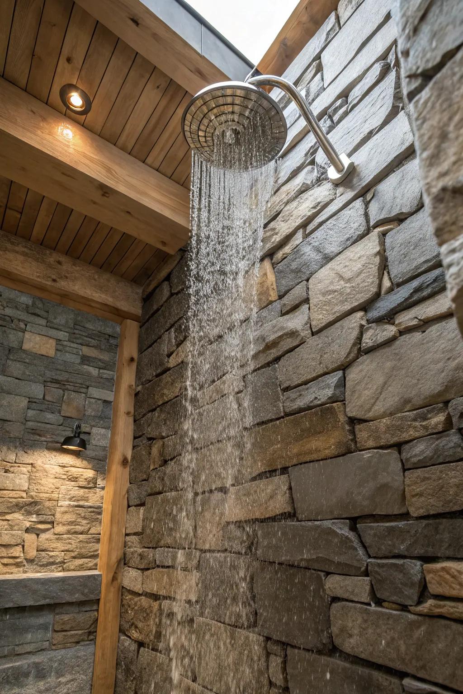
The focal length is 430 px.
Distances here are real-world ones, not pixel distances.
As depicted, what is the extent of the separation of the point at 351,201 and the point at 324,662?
1284mm

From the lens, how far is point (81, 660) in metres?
2.11

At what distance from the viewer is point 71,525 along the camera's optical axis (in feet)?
10.1

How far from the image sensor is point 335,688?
1020 millimetres

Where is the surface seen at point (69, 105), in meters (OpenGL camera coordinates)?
(-0.67, 1.00, -1.80)

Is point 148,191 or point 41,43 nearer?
point 41,43

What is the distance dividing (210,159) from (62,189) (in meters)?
0.74

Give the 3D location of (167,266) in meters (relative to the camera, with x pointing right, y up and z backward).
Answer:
(-0.37, 0.46, -2.51)

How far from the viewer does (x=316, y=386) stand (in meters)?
1.31

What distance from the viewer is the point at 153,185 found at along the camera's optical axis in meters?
2.08

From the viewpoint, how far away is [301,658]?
1.13 m

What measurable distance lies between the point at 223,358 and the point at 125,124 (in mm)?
1109

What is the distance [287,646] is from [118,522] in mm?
1286

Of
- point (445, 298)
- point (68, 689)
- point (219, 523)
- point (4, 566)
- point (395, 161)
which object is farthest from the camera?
point (4, 566)

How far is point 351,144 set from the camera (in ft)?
4.71

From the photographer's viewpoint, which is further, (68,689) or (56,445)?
(56,445)

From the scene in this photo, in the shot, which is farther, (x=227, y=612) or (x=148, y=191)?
(x=148, y=191)

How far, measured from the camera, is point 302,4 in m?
1.68

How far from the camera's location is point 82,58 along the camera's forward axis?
5.43 feet

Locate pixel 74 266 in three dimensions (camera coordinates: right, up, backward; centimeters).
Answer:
(-91, 47, -253)

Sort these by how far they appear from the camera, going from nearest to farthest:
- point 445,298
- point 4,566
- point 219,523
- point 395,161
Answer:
point 445,298
point 395,161
point 219,523
point 4,566

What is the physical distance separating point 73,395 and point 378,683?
2.93 m

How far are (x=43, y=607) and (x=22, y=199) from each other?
1.99 metres
